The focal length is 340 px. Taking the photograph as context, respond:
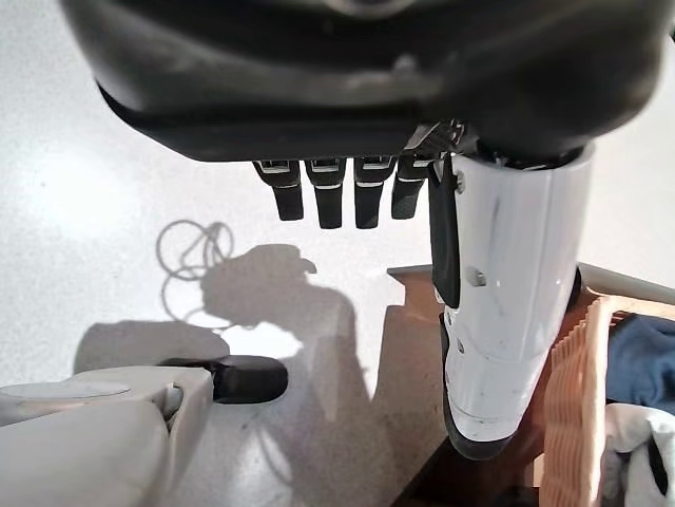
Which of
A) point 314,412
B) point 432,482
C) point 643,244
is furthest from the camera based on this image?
point 643,244

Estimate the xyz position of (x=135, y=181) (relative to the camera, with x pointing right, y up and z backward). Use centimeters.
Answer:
(-30.7, 9.8, -49.8)

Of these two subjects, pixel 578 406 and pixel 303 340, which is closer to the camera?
pixel 578 406

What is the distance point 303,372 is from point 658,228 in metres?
0.99

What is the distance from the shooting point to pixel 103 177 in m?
0.49

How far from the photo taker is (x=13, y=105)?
482mm

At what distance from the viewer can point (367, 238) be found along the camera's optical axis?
596 mm

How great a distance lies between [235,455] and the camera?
0.45m

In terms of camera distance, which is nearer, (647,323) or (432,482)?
(647,323)

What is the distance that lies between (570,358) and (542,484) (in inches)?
3.33

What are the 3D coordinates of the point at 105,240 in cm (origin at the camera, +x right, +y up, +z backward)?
(-33.0, 1.2, -47.0)

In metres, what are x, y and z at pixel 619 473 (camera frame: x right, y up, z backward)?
(0.144, -0.119, -0.179)

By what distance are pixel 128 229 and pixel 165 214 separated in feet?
0.17

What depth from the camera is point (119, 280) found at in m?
0.46

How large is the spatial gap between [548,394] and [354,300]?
0.34m

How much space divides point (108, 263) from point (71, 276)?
0.04 m

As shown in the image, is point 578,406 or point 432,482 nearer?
point 578,406

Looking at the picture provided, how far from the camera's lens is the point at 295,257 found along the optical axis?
0.55 meters

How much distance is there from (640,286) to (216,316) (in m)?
0.49

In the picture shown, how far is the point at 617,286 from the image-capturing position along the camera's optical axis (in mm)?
281

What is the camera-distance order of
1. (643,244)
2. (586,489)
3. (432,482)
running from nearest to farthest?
(586,489) → (432,482) → (643,244)

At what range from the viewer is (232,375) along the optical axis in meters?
0.43

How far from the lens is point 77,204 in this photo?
1.546ft
